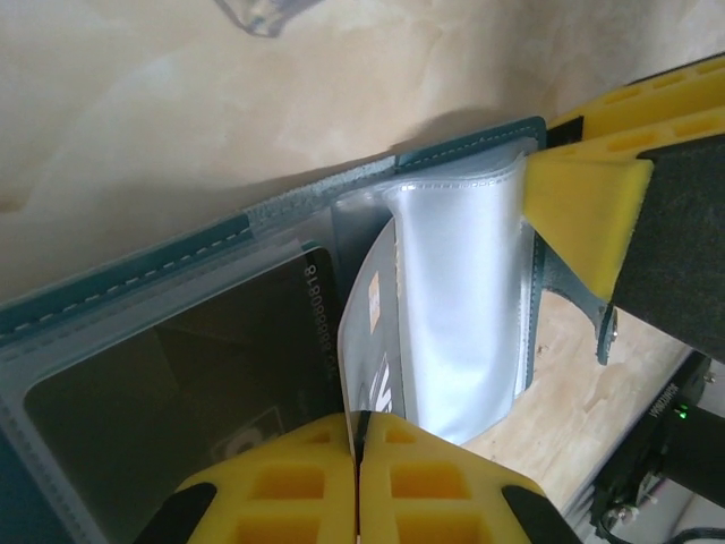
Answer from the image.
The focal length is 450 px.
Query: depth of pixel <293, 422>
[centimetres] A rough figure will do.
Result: 11 centimetres
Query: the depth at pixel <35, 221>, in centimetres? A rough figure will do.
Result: 7 centimetres
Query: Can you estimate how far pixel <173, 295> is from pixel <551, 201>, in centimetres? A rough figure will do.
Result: 9 centimetres
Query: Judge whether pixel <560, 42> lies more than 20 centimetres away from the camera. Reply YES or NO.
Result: NO
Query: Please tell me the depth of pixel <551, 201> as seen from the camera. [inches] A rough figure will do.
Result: 4 inches
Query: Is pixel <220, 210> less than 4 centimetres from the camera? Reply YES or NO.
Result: NO
